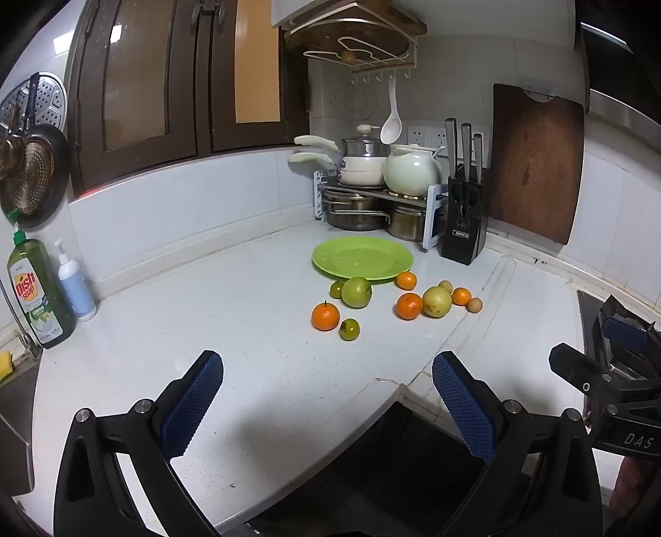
Q1. Which one is farther, camera-wise: the green plate or the green apple at (356,289)?
A1. I think the green plate.

Q2. What does the green apple at (356,289) measure across, in meters?
A2. Best guess: 0.048 meters.

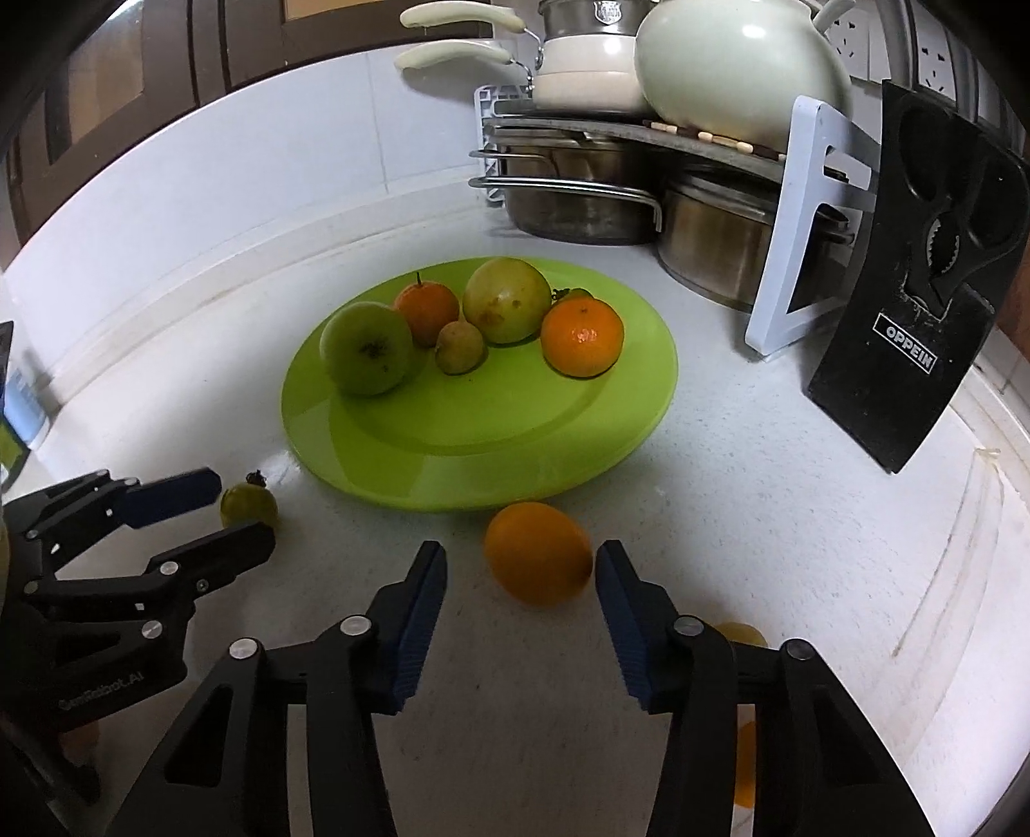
Q3. Which one is farther, camera-wise: the green fruit at (366,347) or the orange fruit at (538,553)?
A3. I think the green fruit.

Q4. What does the orange fruit at (538,553) measure across, in meters?
A4. Best guess: 0.032 meters.

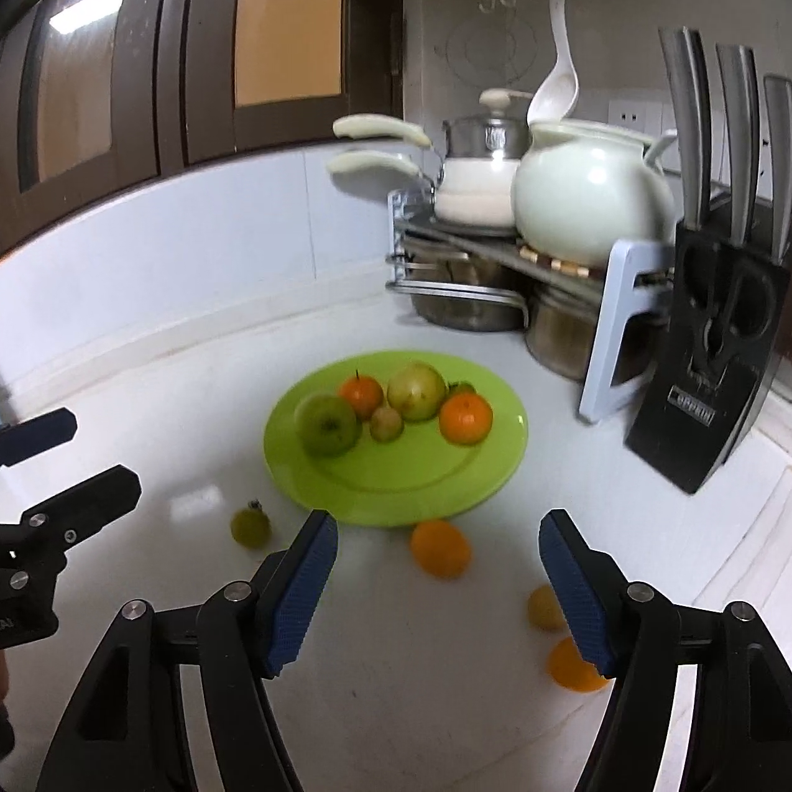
Q5. What does the smooth orange oval fruit at (465,417) measure across, in meters?
A5. Best guess: 0.042 meters.

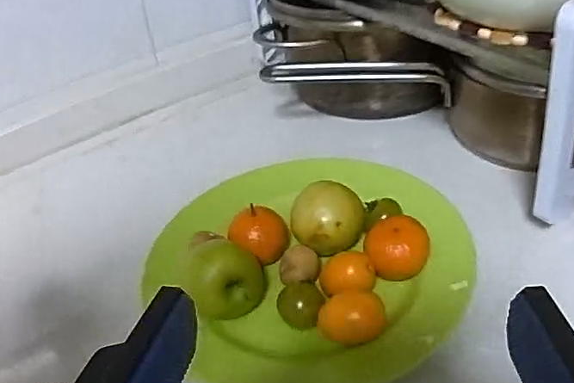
Q6. What does the orange at (398,241) measure across, in meters?
A6. Best guess: 0.039 meters.

